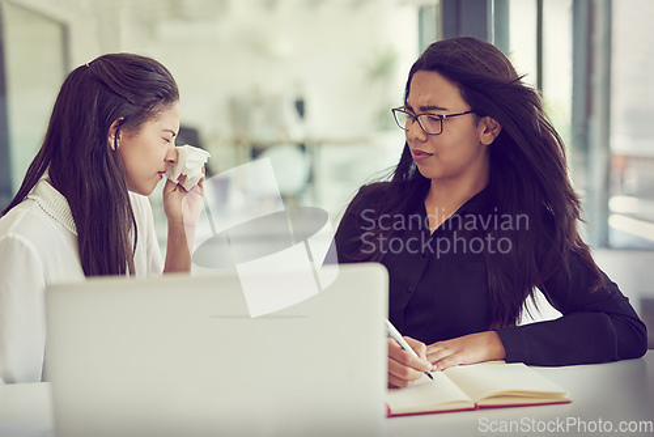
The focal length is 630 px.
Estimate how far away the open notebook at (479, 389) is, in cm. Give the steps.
Opposite edges: (385, 407), (567, 393)
Physical size ≈ 29.2 cm
Apparent size = √((567 − 385)² + (407 − 393)²) = 183 px
Distance = focal length × physical size / apparent size = 630 × 29.2 / 183 = 100.5 cm
